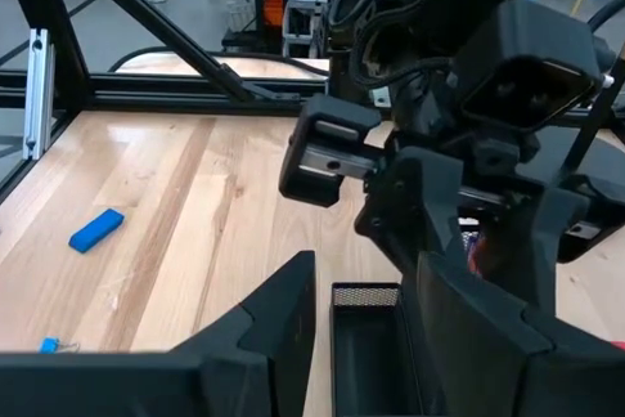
Prompt: The small blue block located at (107,222) - right of the hand or not? True or false?
Response: false

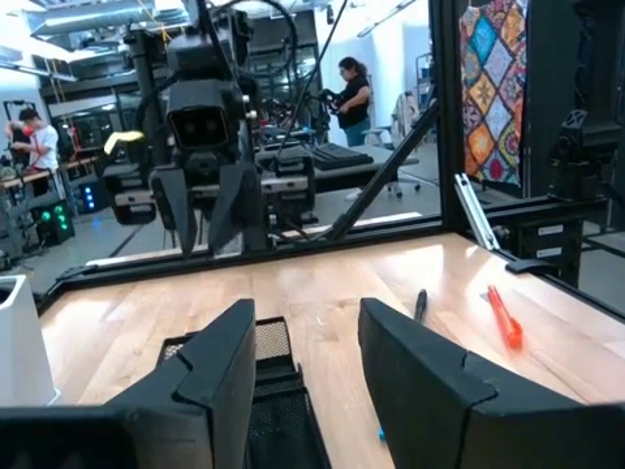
Prompt: The orange pen located at (508,325) - right of the hand or not? True or false?
Response: true

